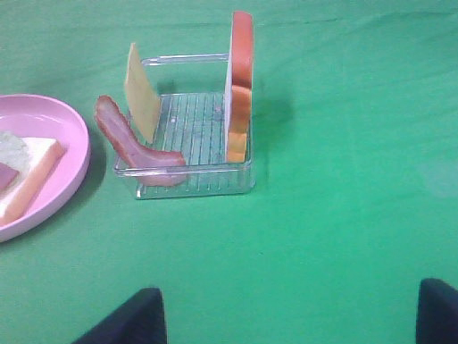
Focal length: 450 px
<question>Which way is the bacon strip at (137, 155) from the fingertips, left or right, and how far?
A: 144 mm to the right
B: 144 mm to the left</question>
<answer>B</answer>
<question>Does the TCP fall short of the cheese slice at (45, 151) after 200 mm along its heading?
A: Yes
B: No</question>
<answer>A</answer>
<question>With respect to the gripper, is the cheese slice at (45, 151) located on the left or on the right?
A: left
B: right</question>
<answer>A</answer>
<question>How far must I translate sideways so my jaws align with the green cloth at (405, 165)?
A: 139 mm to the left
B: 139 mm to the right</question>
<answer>B</answer>
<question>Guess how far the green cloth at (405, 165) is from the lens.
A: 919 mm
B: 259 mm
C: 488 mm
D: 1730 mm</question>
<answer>C</answer>
